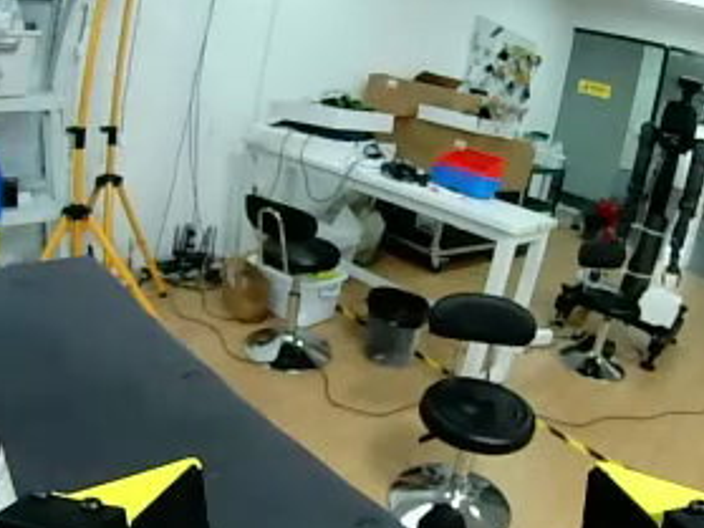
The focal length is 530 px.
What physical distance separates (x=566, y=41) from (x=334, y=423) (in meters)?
4.879

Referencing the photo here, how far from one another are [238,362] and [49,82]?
4.785 feet

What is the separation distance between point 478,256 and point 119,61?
2.682m

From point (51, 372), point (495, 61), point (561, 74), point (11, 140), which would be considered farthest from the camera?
point (561, 74)

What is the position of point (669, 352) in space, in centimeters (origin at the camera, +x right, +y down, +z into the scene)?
(185.2, 50.6, 268.6)

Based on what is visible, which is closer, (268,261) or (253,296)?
(268,261)

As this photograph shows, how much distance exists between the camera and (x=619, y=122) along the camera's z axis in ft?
16.023

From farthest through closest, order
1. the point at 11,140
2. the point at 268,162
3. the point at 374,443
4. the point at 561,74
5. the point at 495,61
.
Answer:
the point at 561,74, the point at 495,61, the point at 268,162, the point at 11,140, the point at 374,443

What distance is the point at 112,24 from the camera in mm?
2046

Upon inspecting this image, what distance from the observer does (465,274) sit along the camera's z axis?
3.357 metres

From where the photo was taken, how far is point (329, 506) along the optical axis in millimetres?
434

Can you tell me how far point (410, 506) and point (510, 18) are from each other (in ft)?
13.656

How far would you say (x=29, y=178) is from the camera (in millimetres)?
2034

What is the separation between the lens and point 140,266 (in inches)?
102.51

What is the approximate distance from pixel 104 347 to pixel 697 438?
7.426 feet

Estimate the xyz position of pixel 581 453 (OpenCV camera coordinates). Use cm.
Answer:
(83.4, 69.3, 173.3)

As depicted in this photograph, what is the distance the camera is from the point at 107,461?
0.437m

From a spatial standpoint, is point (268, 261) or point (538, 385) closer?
point (268, 261)

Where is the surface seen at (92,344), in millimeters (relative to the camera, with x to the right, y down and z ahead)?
(-334, 98, 618)

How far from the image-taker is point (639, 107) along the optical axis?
4700 mm

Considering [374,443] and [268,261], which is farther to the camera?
[268,261]

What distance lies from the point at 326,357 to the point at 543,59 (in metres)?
4.055

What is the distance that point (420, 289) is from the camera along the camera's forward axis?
3.005 metres
